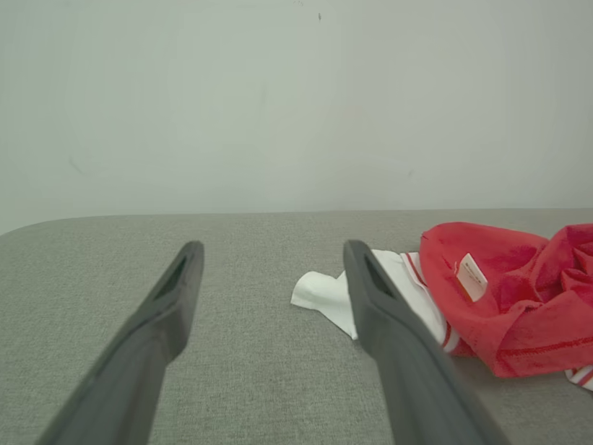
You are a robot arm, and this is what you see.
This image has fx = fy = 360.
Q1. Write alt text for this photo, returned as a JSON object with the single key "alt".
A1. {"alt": "A crumpled red and white garment on a grey surface in front of a plain pale wall, seen between and beside two dark gripper fingers."}

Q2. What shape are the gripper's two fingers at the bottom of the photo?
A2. They are long and narrow, tapering towards rounded tips.

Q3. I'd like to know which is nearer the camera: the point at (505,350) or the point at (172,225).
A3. the point at (505,350)

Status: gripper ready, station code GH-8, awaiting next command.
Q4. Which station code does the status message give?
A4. The status message gives station code GH-8.

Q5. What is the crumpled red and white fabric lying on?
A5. A grey surface

